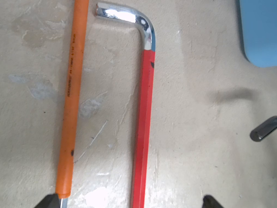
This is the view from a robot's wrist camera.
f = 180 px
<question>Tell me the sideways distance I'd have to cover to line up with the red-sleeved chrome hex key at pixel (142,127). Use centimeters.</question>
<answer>right 1.2</answer>
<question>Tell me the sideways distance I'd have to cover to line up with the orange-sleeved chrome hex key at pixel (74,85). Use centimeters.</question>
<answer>left 3.8</answer>
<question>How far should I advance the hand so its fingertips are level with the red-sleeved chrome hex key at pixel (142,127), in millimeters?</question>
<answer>64</answer>
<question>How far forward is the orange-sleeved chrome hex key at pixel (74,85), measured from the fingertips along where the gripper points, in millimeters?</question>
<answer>65</answer>
